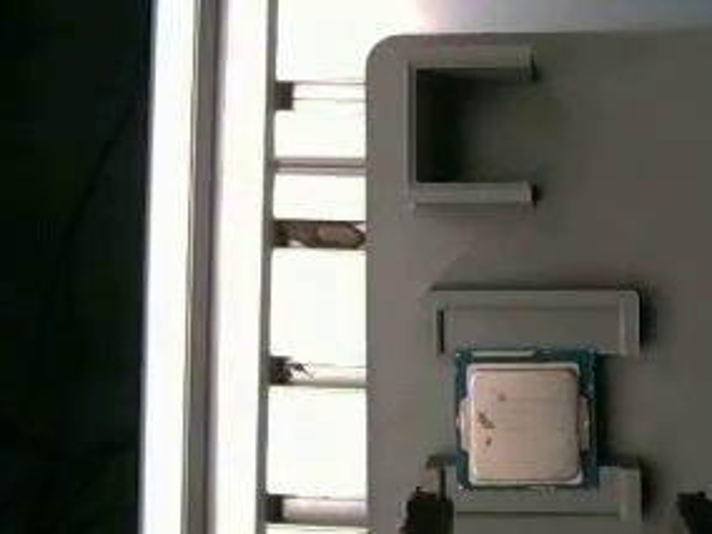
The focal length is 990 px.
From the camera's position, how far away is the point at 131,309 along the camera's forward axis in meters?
1.183

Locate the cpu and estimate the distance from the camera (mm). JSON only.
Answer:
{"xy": [522, 422], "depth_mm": 266}

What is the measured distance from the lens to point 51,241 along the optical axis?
1.195 meters

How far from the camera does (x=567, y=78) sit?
269 millimetres

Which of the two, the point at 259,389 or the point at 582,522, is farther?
the point at 259,389

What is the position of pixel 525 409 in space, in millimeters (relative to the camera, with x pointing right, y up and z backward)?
(45, -38, -266)

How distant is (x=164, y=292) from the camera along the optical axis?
0.992ft

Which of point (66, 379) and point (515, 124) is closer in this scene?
point (515, 124)

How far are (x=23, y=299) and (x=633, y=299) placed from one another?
1.048 m

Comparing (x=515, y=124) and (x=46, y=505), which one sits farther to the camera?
(x=46, y=505)

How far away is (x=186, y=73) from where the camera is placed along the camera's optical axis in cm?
29.5

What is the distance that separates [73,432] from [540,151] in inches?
40.47

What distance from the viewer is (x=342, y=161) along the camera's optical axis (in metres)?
0.292

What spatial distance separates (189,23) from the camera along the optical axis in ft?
0.964

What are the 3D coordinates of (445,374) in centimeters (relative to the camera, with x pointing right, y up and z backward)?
(2.5, -3.0, -27.9)

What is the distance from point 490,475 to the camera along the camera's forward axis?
269 millimetres

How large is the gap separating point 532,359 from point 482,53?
0.083 m

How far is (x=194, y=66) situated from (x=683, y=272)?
15.3cm
